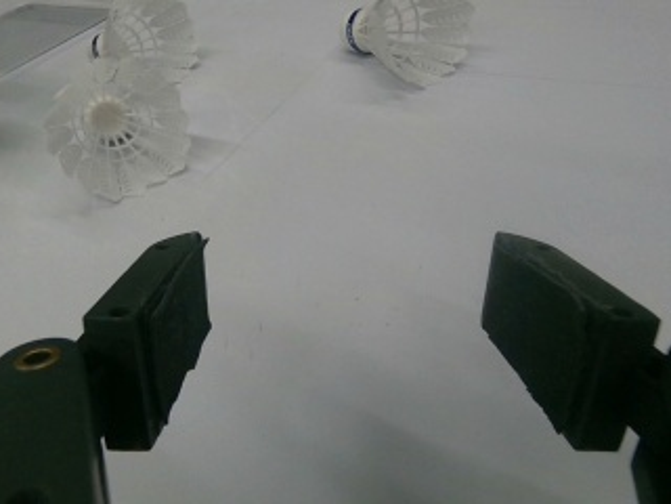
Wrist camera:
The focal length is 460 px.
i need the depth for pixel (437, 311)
roughly 15.7 cm

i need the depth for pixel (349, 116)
roughly 24.8 cm

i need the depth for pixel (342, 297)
roughly 16.4 cm

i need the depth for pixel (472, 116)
roughly 23.7 cm

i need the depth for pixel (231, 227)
roughly 19.5 cm

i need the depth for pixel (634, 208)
roughly 18.3 cm

